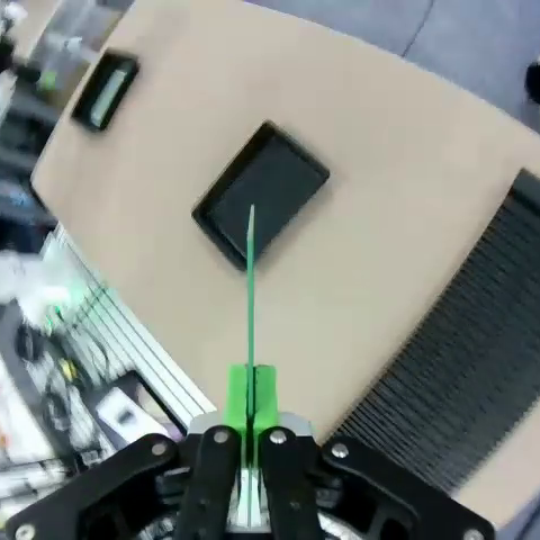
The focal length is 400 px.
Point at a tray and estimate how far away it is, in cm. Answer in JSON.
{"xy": [272, 174], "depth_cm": 59.0}
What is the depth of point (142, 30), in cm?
77.5
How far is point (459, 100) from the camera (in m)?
0.456
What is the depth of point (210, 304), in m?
0.633
